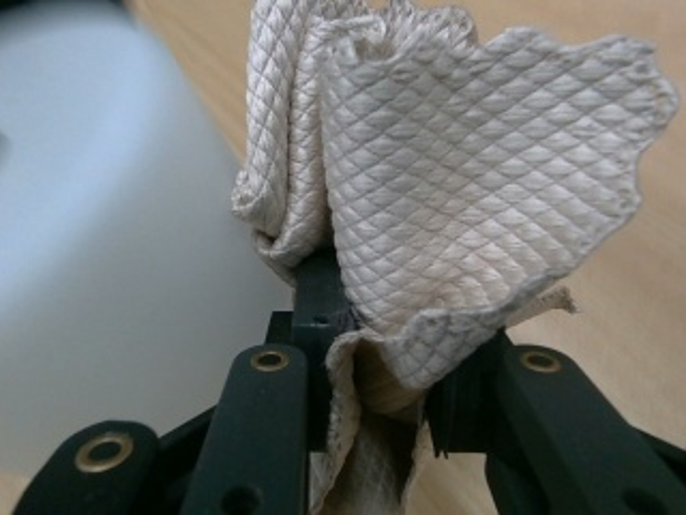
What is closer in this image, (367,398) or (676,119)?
(367,398)

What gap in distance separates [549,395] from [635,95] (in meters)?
0.039

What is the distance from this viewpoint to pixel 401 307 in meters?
0.070

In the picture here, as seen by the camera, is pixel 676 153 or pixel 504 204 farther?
pixel 676 153

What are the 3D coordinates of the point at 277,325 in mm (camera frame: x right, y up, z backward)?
(-12, -12, -86)

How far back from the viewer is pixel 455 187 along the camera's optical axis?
60 millimetres

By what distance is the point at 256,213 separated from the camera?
80 millimetres

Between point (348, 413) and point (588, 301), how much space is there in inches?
4.29

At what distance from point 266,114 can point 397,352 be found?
0.138ft

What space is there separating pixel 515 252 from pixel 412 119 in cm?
2.2

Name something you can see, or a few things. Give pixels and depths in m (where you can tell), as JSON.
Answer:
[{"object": "blurred container", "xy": [43, 247]}, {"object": "beige quilted cloth", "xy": [440, 202], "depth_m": 0.061}]

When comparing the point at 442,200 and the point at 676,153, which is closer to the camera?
the point at 442,200

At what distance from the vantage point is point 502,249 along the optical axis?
6.1 centimetres

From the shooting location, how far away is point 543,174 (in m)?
0.056

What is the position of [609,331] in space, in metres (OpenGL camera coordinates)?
(0.083, -0.023, -0.145)

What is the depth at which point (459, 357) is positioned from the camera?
0.230 ft

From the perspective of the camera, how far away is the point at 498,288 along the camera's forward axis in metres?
0.063

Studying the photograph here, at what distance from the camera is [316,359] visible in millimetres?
75
